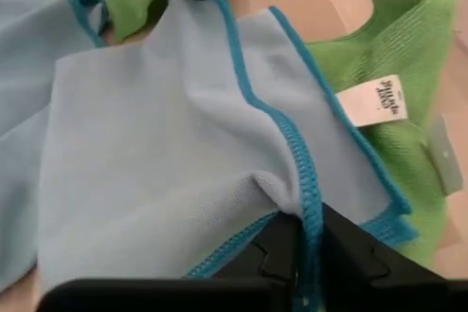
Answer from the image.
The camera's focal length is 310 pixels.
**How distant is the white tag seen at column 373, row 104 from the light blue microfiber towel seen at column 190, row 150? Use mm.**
100 millimeters

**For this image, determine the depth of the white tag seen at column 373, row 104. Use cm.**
15.2 centimeters

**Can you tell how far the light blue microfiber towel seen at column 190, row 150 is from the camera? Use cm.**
17.1 centimeters

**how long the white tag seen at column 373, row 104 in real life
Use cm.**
3.1 centimeters

